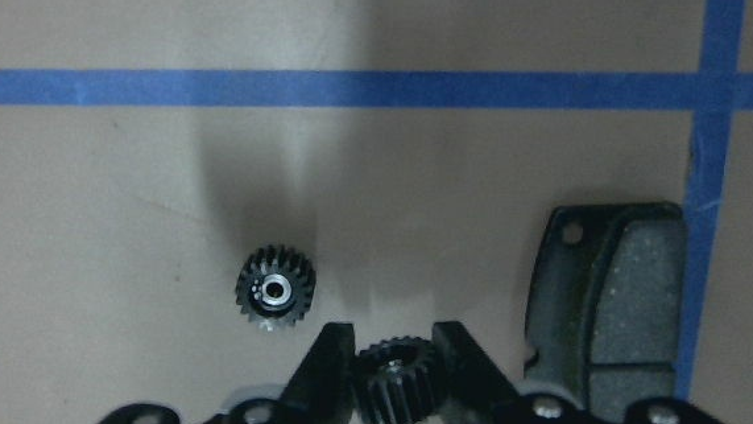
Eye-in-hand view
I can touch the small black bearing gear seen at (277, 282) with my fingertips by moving 31mm to the left, 15mm up and 13mm forward.
